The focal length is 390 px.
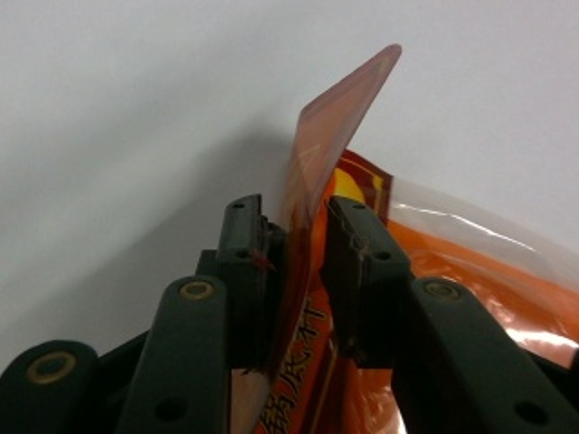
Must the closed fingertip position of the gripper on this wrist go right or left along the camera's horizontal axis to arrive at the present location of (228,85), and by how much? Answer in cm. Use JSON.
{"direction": "left", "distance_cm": 2.3}

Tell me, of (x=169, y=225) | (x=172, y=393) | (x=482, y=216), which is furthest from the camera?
(x=482, y=216)

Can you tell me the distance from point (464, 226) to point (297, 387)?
0.08 m

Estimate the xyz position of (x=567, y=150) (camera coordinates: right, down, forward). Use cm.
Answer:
(10.4, -2.5, 15.6)

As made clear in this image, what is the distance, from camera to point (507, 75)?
0.16m

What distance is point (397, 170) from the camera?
14.1cm

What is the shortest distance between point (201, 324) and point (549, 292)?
4.44 inches

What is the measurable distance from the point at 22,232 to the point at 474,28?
18.0 cm

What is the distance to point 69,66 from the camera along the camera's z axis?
0.13 m

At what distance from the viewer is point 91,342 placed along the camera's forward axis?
0.371ft

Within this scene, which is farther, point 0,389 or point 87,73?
point 87,73

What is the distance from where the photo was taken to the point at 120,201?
0.12 meters

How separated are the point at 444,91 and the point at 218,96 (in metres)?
0.08

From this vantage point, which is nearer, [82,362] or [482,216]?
[82,362]

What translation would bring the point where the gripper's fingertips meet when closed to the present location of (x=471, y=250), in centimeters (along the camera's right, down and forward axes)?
(5.5, 0.4, 1.3)

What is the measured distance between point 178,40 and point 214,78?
0.063 feet

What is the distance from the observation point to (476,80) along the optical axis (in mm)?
155

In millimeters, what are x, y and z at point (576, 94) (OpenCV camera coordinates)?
(111, -48, 162)

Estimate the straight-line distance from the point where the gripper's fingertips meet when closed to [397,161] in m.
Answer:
0.05

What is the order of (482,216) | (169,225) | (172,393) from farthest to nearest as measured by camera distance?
(482,216)
(169,225)
(172,393)

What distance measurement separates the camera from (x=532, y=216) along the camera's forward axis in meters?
0.15

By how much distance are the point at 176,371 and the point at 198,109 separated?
0.10 metres

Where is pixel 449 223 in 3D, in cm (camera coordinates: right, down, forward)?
(5.1, 0.2, 13.1)

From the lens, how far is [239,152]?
0.432ft

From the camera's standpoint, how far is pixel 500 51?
15.9cm

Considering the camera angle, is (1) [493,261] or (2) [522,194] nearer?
(1) [493,261]

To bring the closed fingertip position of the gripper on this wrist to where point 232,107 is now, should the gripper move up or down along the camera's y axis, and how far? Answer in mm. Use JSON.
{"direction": "up", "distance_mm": 44}
